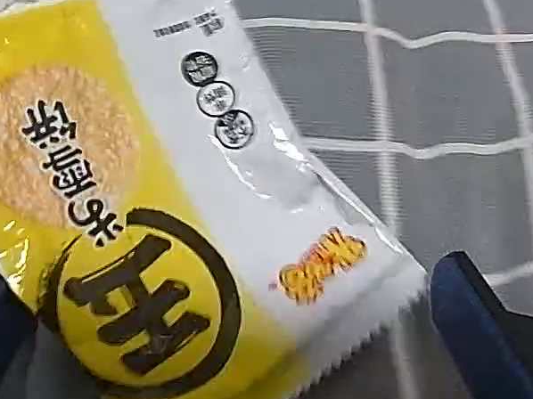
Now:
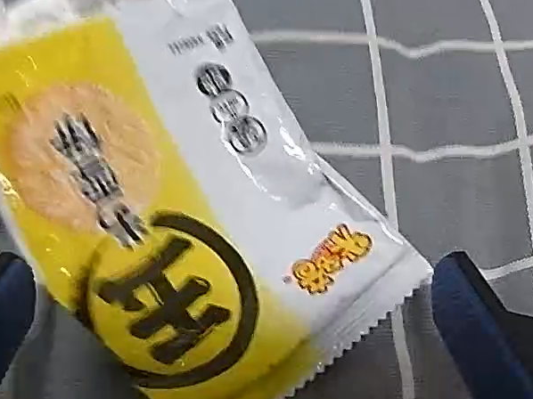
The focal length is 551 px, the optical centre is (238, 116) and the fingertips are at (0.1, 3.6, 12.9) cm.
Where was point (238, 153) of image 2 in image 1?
[225, 147]
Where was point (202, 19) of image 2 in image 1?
[190, 3]
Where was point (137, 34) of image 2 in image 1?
[120, 16]
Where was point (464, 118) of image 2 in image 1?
[466, 115]
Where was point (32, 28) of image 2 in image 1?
[7, 8]
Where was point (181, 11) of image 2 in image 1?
out of view
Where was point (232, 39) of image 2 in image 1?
[221, 25]
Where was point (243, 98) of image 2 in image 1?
[232, 88]
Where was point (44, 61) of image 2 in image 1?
[19, 41]
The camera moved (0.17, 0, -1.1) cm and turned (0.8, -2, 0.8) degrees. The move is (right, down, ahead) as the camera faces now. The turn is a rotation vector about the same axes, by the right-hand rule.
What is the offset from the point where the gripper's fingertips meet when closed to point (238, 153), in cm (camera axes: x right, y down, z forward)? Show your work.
Same point in image 1: (225, 147)
Lens distortion: small
Without the rotation = (225, 147) rotated by (-0.8, 2, -0.8) degrees = (245, 155)
Disparity in x = 245 - 238 = 7 px, too small to triangulate
Depth ≈ 14.2 cm
Right of the camera = (x - centre x) · depth / focal length = (238 - 238) · 14.2 / 551 = 0.0 cm
Down from the camera = (y - centre y) · depth / focal length = (153 - 116) · 14.2 / 551 = 1.0 cm
From the fingertips = (right, down, depth) - fingertips = (0.0, 1.0, 14.2) - (0.1, 3.6, 12.9) = (-0.1, -2.6, 1.3) cm
Would the fingertips close on that exact spot? no
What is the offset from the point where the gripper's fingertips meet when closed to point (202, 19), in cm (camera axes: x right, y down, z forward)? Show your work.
Same point in image 1: (190, 3)
Lens distortion: small
Without the rotation = (190, 3) rotated by (-0.8, 2, -0.8) degrees = (208, 12)
Disparity in y = 12 - 19 = -7 px, too small to triangulate
Depth ≈ 15.9 cm
Right of the camera = (x - centre x) · depth / focal length = (202 - 238) · 15.9 / 551 = -1.0 cm
Down from the camera = (y - centre y) · depth / focal length = (19 - 116) · 15.9 / 551 = -2.8 cm
From the fingertips = (right, down, depth) - fingertips = (-1.0, -2.8, 15.9) - (0.1, 3.6, 12.9) = (-1.1, -6.4, 3.0) cm
Would the fingertips close on that exact spot? no
